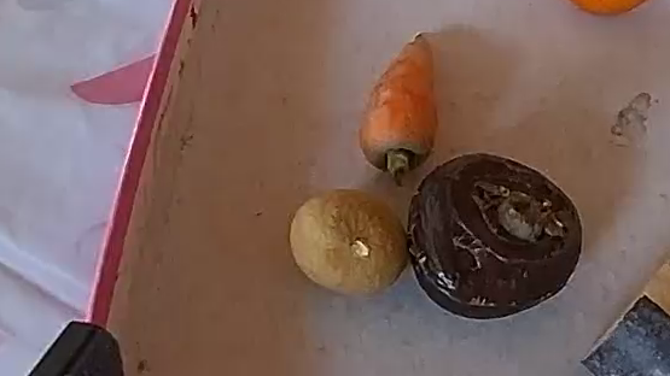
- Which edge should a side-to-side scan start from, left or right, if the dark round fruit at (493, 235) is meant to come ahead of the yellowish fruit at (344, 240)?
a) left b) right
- b)
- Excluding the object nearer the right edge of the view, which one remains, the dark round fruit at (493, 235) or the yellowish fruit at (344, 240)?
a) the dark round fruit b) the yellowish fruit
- b)
